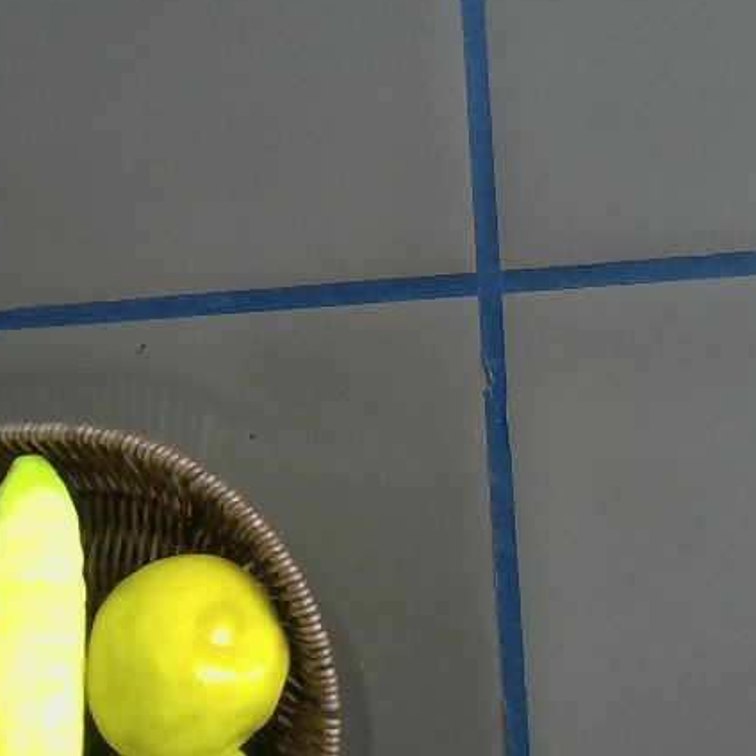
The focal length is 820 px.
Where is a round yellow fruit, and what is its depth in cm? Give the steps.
Position in the image: (191, 651)
Endpoints: (88, 656), (289, 656)
Apparent size = 289 − 88 = 201 px
Real size ≈ 7.0 cm
Distance = focal length × real size ÷ apparent size = 820 × 7.0 ÷ 201 = 28.6 cm
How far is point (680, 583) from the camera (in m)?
0.34
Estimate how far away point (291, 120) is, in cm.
36.3
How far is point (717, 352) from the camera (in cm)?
34.1
